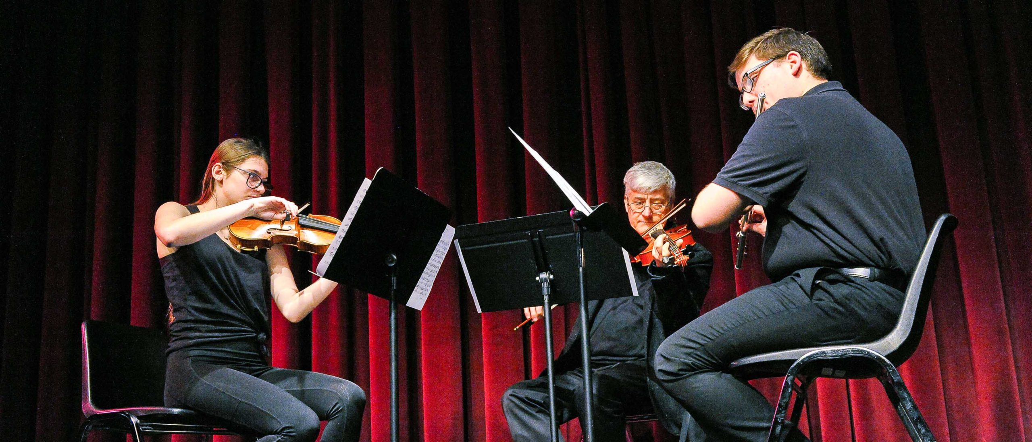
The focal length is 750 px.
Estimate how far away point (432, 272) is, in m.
2.38
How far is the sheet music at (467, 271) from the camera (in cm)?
247.1
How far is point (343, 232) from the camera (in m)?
2.11
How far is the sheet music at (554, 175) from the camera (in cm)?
196.7
